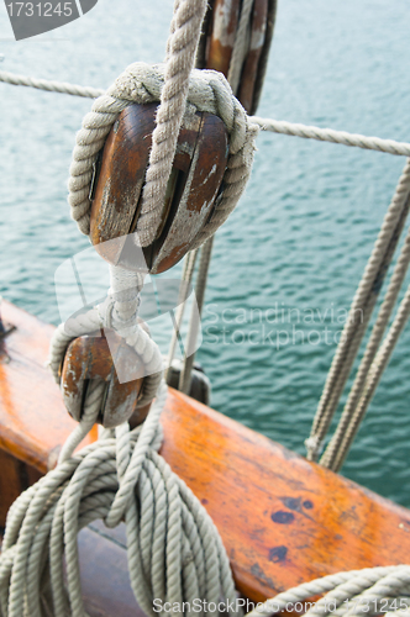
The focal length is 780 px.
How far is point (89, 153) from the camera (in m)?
0.73
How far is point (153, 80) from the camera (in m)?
0.72
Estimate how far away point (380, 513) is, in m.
1.05
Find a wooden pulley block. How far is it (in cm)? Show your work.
Position in the image: (179, 193)
Opposite edges: (115, 264), (196, 112)
Size in pixels = sqrt((196 - 115)^2 + (264 - 112)^2) = 172 px
Actual size ≈ 16.0 cm
Depth = focal length * actual size / size in pixels = 780 * 16.0 / 172 = 72.6 cm
